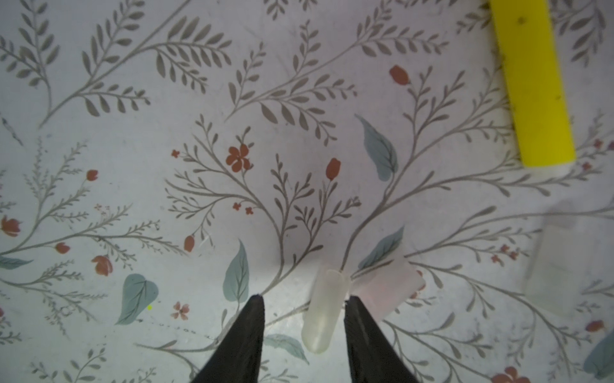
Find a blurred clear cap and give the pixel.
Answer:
(558,271)

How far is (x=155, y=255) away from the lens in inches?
4.59

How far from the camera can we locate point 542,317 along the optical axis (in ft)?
0.357

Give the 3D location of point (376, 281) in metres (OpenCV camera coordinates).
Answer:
(0.037, 0.046, 0.111)

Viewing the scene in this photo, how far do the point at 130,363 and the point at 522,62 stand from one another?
0.243m

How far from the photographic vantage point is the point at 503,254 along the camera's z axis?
106 millimetres

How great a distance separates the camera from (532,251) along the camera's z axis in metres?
0.105

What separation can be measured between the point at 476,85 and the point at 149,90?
156 mm

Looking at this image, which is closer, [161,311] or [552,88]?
[552,88]

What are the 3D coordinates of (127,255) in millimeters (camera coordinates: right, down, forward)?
(-98, 36, 118)

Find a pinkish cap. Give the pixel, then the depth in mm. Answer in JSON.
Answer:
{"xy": [389, 288], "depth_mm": 111}

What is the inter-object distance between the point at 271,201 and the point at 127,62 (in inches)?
3.76

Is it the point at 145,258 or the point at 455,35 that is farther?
the point at 145,258

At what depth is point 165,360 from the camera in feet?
0.407

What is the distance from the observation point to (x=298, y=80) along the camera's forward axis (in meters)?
0.102

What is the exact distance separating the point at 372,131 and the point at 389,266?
65 mm

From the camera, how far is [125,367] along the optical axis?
0.414 feet

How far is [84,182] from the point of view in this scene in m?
0.114
